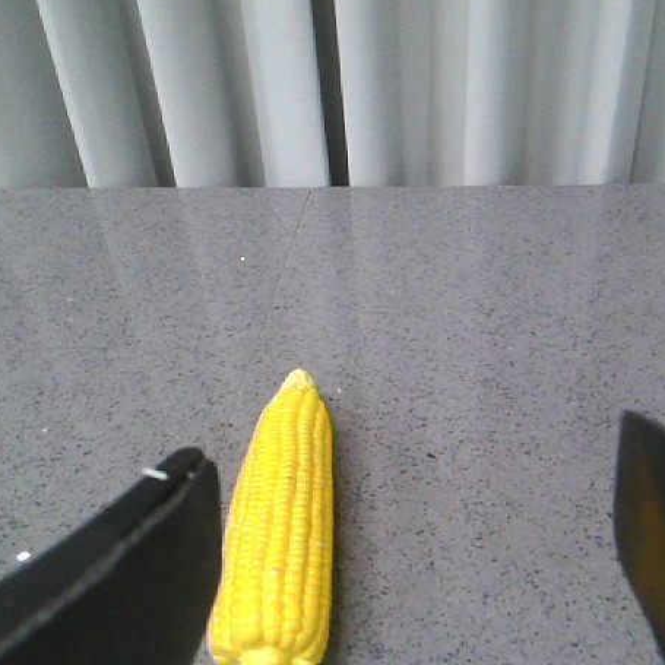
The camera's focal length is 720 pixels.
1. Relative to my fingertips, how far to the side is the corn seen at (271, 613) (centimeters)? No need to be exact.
left: 6
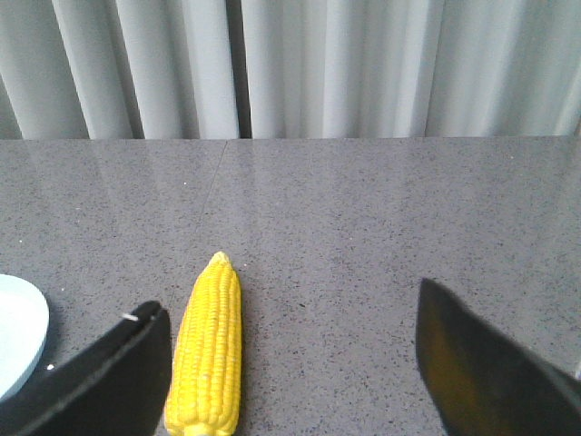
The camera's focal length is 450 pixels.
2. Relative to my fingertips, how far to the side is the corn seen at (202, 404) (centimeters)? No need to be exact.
left: 6
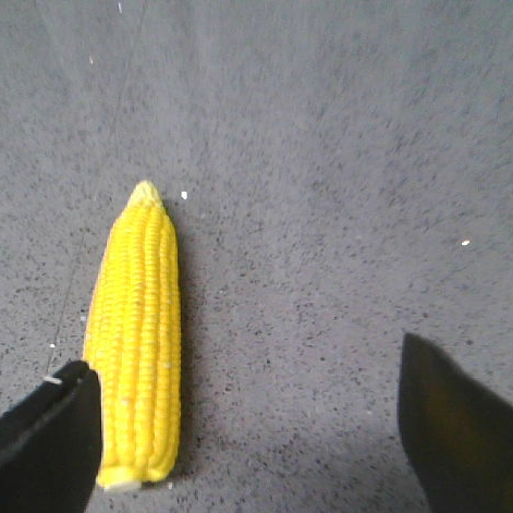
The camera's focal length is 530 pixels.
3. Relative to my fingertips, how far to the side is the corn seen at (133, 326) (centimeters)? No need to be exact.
left: 6
